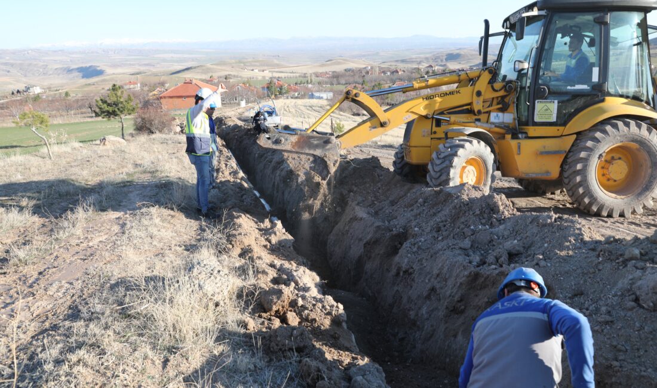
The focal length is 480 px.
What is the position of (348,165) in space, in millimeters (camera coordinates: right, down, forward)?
(405, -574, 9711)

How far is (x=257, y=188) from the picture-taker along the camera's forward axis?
1280 cm

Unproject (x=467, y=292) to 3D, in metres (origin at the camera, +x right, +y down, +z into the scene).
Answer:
(1.45, 1.03, 5.00)

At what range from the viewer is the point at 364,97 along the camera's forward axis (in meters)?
7.66

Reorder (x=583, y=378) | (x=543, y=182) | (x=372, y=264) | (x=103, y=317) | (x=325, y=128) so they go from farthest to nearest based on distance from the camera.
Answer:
(x=325, y=128)
(x=543, y=182)
(x=372, y=264)
(x=103, y=317)
(x=583, y=378)

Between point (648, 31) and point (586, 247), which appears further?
point (648, 31)

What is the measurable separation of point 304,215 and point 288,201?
1055mm

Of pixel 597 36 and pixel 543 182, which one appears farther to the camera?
pixel 543 182

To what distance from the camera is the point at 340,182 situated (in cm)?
938

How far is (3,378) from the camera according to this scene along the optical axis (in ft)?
11.8

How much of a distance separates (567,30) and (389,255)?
4250mm

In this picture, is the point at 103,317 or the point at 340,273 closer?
the point at 103,317

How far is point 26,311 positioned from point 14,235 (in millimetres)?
3236

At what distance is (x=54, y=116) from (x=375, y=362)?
71.3 meters

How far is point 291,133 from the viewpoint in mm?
7754

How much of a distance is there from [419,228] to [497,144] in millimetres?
2198

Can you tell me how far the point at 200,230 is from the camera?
24.5ft

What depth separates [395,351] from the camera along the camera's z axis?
5484 millimetres

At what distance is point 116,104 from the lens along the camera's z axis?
38375 millimetres

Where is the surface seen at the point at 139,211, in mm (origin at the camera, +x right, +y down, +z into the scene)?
(-3215, 289, 8156)

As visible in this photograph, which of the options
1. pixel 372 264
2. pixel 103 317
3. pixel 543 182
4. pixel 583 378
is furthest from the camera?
pixel 543 182

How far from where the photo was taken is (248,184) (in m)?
11.8

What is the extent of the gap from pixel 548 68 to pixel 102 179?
9.54 m
